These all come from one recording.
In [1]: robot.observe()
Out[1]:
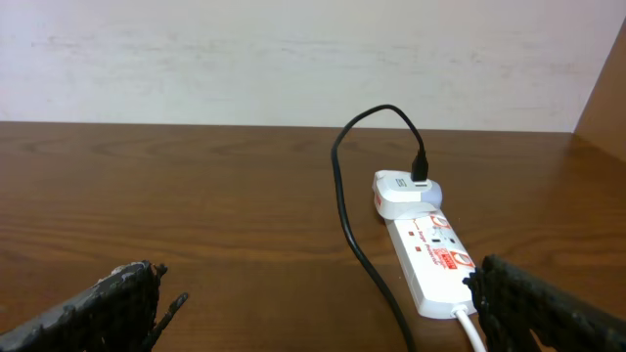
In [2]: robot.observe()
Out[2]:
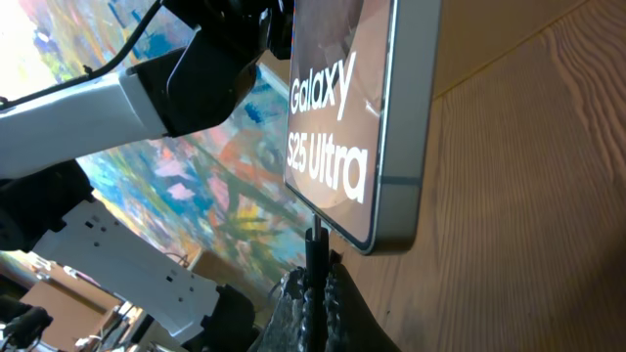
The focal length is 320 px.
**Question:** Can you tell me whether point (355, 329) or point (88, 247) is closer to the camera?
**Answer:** Point (355, 329).

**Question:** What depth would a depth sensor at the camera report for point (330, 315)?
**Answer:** 6.8 centimetres.

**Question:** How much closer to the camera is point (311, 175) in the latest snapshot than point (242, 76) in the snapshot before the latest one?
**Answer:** 48.5 centimetres.

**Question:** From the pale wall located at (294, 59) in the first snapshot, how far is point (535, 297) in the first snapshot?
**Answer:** 54.2 centimetres.

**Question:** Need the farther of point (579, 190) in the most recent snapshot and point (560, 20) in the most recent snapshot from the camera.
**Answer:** Point (560, 20) in the most recent snapshot.

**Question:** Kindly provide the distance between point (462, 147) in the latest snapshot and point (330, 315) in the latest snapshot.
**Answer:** 50.5 centimetres.

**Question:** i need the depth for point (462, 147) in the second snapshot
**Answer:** 50.6 centimetres.

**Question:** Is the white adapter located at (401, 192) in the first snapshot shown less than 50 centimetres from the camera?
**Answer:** Yes.

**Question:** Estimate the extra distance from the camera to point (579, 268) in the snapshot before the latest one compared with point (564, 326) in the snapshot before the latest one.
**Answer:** 25.3 centimetres.

